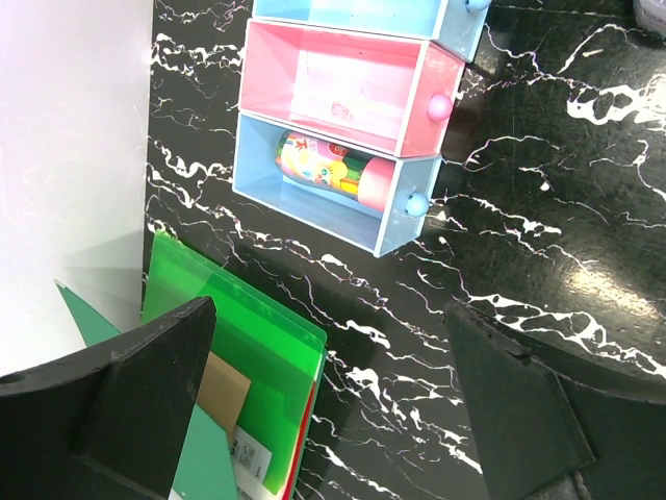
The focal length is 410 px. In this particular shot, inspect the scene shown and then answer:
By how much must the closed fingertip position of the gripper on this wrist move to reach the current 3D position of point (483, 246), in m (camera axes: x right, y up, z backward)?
(0.124, 0.025, -0.183)

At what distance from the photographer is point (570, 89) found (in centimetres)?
27.8

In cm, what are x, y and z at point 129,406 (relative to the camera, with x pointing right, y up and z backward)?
(-4.5, -3.3, -8.8)

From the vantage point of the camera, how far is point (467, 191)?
13.04 inches

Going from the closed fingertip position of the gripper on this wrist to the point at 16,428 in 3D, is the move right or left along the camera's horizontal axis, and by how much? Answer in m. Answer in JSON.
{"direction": "left", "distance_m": 0.043}

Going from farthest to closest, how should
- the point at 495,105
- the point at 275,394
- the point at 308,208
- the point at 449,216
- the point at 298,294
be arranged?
1. the point at 275,394
2. the point at 298,294
3. the point at 308,208
4. the point at 449,216
5. the point at 495,105

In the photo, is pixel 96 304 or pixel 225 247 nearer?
pixel 225 247

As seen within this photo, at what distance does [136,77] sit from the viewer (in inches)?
20.67

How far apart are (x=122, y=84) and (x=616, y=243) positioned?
0.563 meters

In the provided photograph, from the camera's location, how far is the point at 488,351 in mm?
109

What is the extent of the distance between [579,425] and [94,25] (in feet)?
1.924

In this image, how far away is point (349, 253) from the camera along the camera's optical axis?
41.0 cm

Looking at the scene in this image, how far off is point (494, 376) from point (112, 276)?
62.3cm

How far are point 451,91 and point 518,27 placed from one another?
61mm

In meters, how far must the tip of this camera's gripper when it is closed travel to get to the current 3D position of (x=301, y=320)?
0.321

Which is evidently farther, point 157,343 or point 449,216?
point 449,216

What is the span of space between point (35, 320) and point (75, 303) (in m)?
0.098

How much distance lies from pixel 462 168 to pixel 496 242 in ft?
0.217

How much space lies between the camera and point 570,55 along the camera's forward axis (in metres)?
0.274

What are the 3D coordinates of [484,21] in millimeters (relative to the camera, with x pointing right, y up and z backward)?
(112, 173, -299)

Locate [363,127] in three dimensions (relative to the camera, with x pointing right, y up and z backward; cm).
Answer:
(2.7, 11.5, -36.9)

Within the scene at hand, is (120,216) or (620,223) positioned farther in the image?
(120,216)

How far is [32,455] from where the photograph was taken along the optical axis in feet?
0.200

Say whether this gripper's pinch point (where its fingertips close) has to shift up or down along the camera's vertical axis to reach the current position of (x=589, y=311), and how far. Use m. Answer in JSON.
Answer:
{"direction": "down", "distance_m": 0.024}

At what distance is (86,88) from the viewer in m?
0.480

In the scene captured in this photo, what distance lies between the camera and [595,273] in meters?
0.290

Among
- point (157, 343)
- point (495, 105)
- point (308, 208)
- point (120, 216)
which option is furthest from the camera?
point (120, 216)
